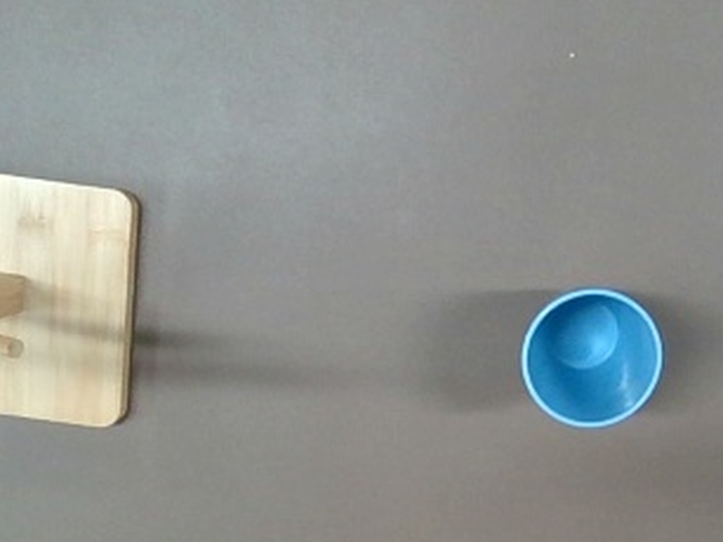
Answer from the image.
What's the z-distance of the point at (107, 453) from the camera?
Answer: 26.0 inches
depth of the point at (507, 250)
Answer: 23.9 inches
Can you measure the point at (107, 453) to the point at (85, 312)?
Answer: 4.0 inches
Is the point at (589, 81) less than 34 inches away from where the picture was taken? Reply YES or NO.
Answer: YES
